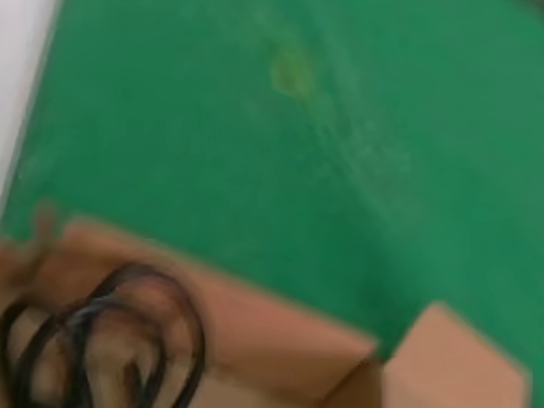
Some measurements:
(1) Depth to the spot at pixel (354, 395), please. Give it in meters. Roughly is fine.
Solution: Looks like 0.38 m.
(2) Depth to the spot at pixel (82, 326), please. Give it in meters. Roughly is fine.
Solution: Looks like 0.32 m.
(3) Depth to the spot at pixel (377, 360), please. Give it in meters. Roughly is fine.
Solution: Looks like 0.39 m.
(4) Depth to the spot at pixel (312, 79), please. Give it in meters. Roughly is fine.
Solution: Looks like 0.55 m.
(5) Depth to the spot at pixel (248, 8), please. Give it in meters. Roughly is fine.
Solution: Looks like 0.55 m.
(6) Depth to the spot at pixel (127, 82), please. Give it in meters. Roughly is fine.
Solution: Looks like 0.44 m.
